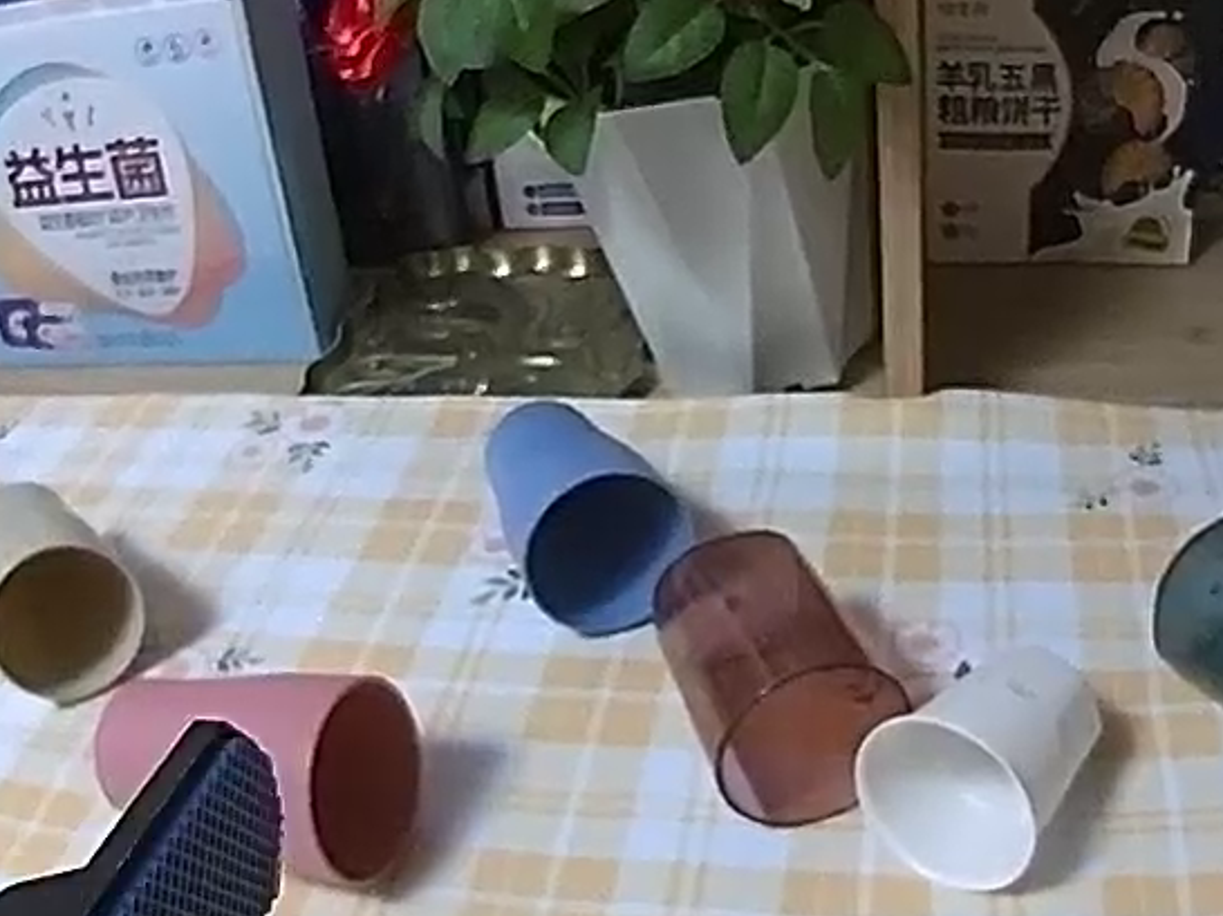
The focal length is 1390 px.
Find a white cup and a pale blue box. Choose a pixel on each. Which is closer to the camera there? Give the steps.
White cup: pixel (966, 780), depth ≈ 43.8 cm
Pale blue box: pixel (119, 153), depth ≈ 76.8 cm
Comparison: 43.8 < 76.8
Answer: white cup
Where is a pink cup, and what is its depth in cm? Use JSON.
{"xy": [343, 740], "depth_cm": 44.6}
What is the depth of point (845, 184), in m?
0.695
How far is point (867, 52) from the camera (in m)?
0.585
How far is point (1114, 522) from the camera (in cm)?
60.7
